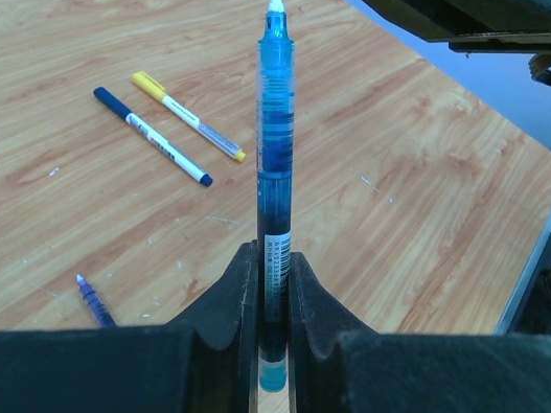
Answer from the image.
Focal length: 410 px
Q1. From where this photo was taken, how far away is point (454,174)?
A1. 18.6 inches

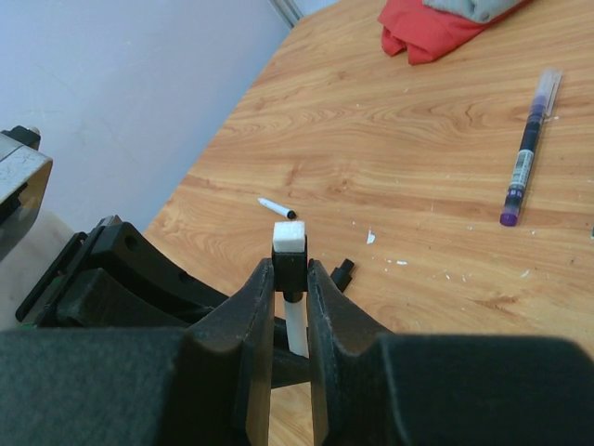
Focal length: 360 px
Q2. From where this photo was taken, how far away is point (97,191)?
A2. 25.6 inches

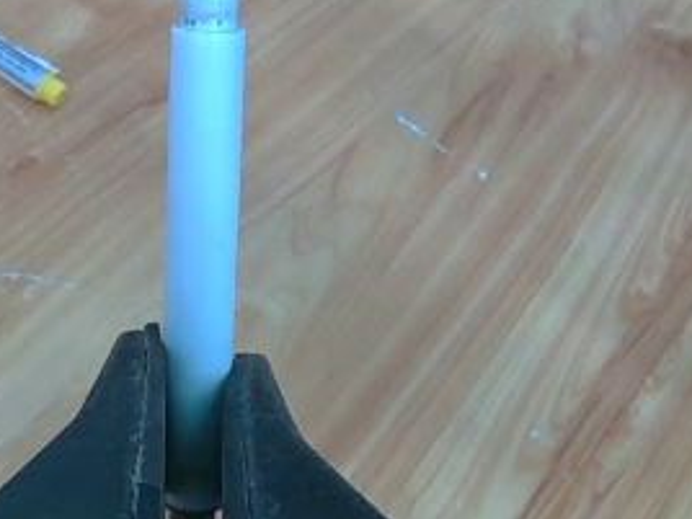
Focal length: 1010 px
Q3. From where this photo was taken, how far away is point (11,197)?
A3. 12.4 inches

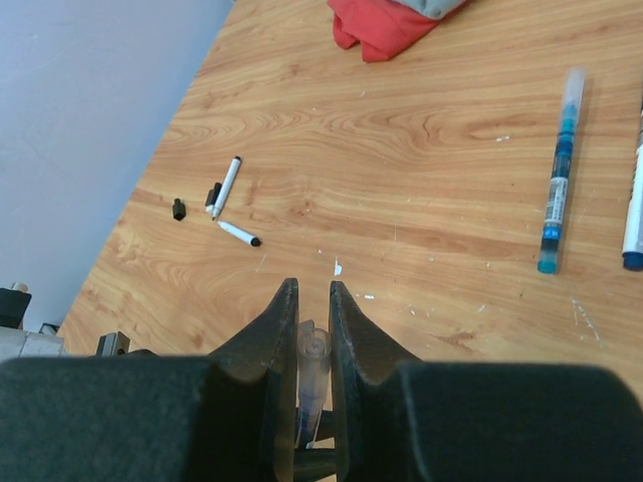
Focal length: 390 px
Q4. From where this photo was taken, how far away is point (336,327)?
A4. 4.1 inches

